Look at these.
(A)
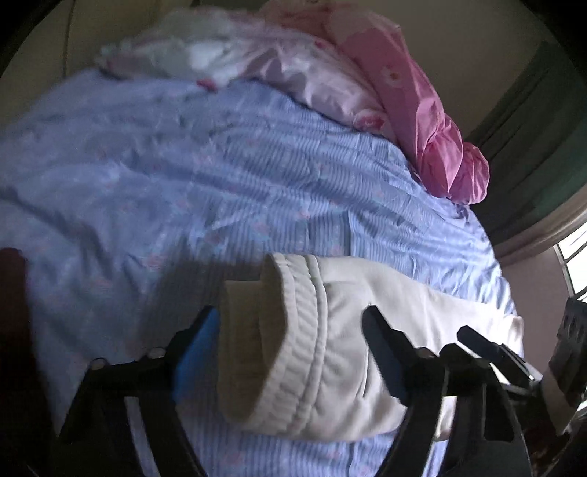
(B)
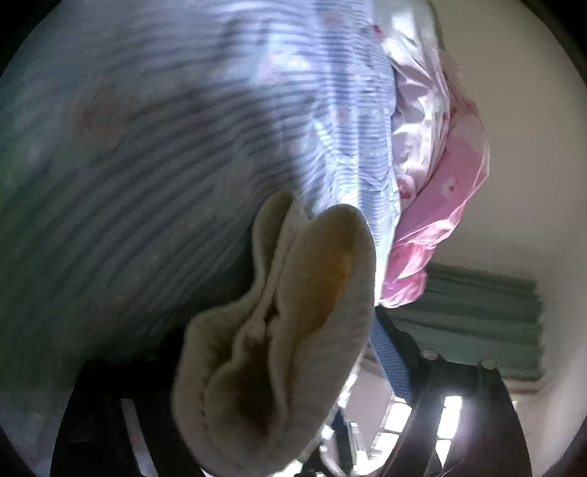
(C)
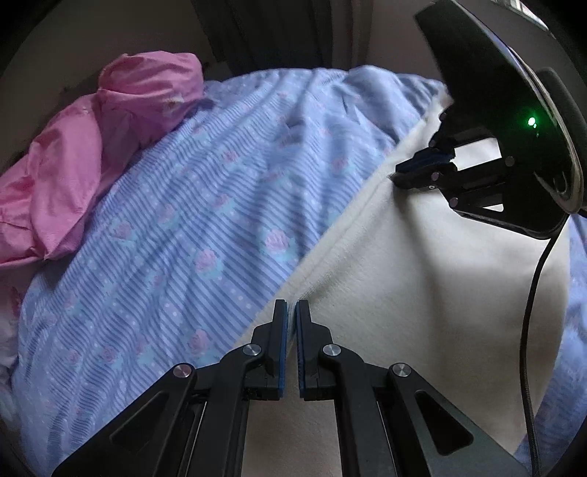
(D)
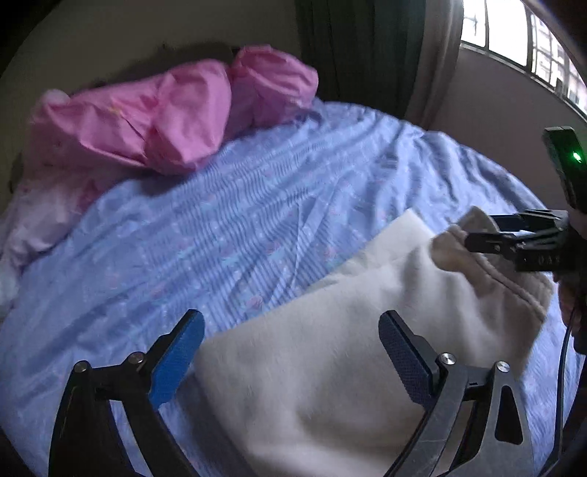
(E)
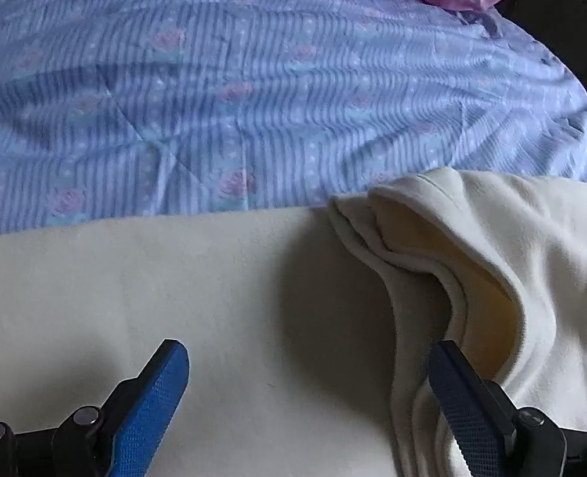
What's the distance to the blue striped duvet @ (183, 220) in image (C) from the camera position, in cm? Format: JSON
{"result_cm": 20.7}
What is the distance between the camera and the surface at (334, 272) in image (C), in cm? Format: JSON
{"result_cm": 14.5}
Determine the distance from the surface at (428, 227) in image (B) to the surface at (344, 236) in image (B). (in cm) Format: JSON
{"result_cm": 53.6}
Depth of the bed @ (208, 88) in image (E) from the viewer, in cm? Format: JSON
{"result_cm": 21.4}
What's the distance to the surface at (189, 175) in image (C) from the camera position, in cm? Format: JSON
{"result_cm": 23.1}
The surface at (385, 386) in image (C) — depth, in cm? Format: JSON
{"result_cm": 6.1}
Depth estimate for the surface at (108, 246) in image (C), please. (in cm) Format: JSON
{"result_cm": 18.5}
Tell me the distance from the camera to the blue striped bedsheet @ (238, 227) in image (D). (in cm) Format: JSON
{"result_cm": 27.6}
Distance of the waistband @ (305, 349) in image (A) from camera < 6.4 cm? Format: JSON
{"result": false}
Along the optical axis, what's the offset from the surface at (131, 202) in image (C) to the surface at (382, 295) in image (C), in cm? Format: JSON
{"result_cm": -7.4}
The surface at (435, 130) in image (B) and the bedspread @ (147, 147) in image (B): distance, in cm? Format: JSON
{"result_cm": 57.8}
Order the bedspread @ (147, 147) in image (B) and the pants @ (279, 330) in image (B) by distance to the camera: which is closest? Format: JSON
{"result": "bedspread"}
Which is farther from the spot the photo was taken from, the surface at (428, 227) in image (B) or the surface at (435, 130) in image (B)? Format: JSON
{"result": "surface at (428, 227) in image (B)"}
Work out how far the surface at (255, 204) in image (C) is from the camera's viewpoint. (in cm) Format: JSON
{"result_cm": 20.2}
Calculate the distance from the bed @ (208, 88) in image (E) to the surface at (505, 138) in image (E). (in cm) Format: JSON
{"result_cm": 26.8}
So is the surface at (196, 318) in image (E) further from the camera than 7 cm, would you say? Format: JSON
{"result": true}
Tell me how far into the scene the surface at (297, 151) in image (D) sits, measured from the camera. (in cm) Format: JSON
{"result_cm": 35.9}
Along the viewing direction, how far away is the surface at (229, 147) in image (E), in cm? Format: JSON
{"result_cm": 20.7}
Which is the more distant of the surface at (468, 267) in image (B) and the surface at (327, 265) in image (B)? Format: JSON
{"result": "surface at (468, 267) in image (B)"}
